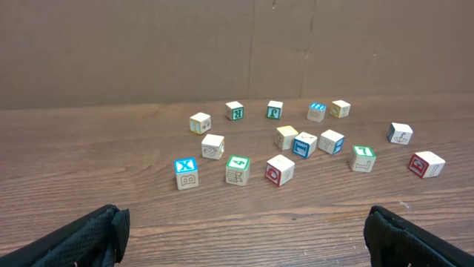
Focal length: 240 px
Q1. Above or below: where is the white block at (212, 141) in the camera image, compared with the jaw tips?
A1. above

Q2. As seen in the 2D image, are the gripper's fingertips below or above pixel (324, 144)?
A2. below

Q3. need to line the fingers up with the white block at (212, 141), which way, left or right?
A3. left

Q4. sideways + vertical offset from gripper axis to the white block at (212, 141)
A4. left by 41 mm / down by 115 mm

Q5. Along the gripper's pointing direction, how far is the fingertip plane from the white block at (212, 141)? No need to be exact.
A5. 284 mm

